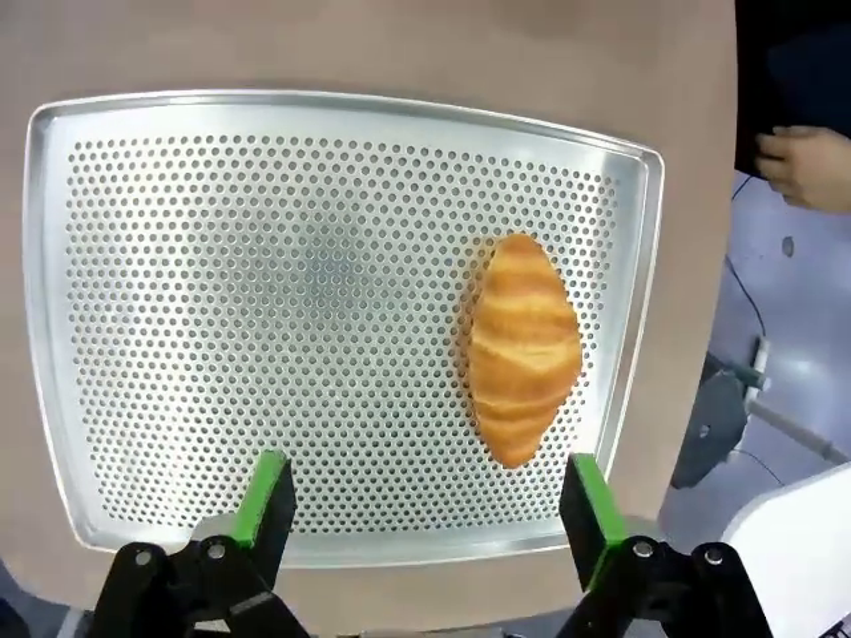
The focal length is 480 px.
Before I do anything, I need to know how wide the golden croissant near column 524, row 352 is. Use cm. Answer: ~6.4 centimetres
